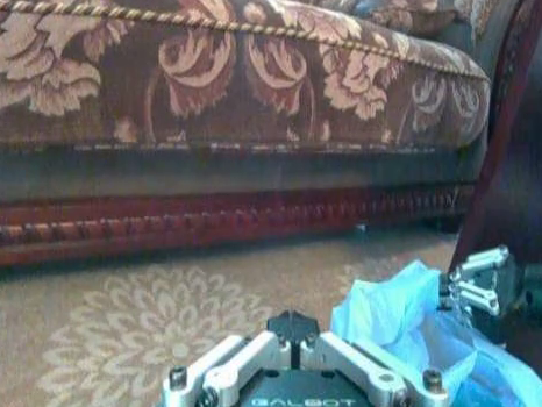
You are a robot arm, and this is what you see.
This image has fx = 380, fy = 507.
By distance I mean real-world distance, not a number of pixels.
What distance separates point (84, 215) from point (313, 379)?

0.654 metres

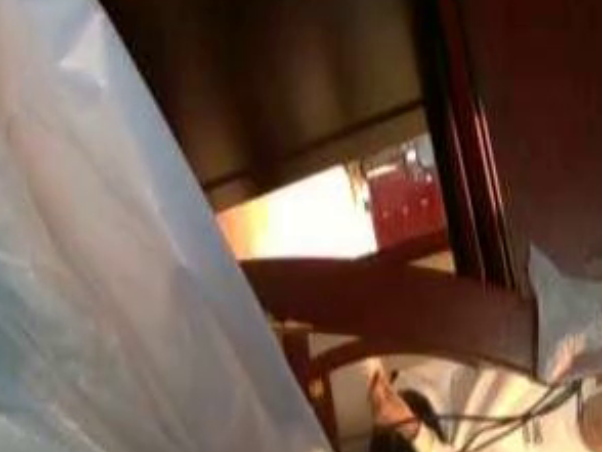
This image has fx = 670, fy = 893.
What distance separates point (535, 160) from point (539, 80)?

0.037 metres

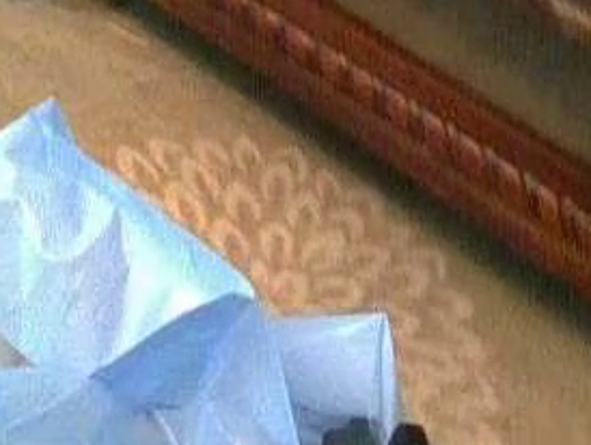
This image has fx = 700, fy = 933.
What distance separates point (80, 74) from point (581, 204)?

0.551 metres

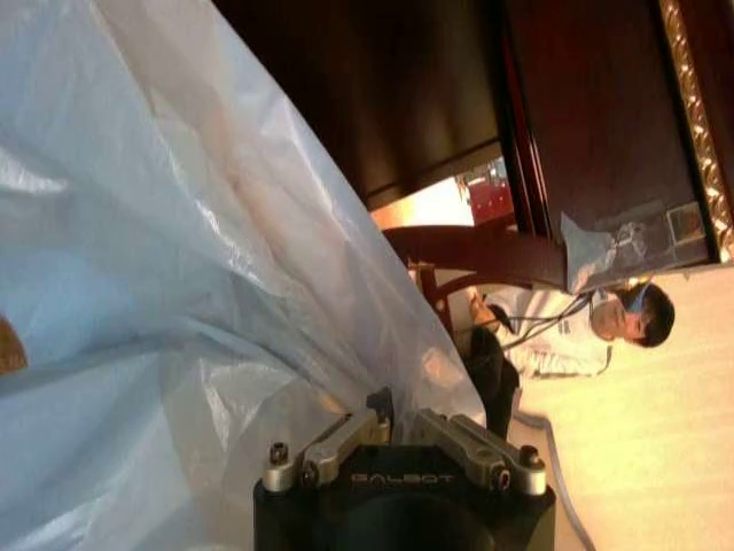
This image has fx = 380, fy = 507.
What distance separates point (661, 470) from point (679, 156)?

2.122 metres

